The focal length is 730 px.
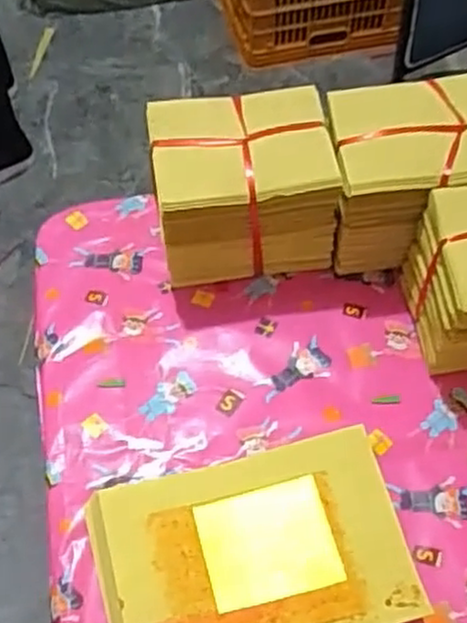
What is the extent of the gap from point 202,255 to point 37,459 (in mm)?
868

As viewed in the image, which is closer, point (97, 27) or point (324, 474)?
point (324, 474)

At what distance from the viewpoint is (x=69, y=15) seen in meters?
2.080

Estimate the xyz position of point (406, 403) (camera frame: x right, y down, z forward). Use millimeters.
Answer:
(158, 86, 660)

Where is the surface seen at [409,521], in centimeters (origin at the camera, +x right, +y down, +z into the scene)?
(14.9, 17.9, 60.2)

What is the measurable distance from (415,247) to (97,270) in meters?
0.315

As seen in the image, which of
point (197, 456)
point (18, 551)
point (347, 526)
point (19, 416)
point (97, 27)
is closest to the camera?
point (347, 526)

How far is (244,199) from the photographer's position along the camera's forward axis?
2.099ft

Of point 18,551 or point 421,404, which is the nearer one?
point 421,404

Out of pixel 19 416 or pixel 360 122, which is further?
pixel 19 416

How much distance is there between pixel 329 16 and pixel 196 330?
1390 millimetres

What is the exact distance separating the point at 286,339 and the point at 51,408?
9.05 inches

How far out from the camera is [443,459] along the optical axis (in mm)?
631

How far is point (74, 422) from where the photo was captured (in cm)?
65.9

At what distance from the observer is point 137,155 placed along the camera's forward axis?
1.876 m

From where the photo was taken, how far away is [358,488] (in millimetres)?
579

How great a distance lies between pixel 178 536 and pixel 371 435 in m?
0.195

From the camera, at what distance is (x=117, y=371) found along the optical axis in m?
0.689

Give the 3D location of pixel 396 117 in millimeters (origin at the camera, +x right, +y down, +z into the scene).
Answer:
(141, -164, 661)

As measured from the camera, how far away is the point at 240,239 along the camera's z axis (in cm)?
68.0

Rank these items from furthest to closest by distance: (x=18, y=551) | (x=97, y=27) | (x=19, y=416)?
(x=97, y=27) > (x=19, y=416) > (x=18, y=551)

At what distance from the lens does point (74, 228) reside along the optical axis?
79.2 centimetres

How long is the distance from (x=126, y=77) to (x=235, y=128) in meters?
1.414
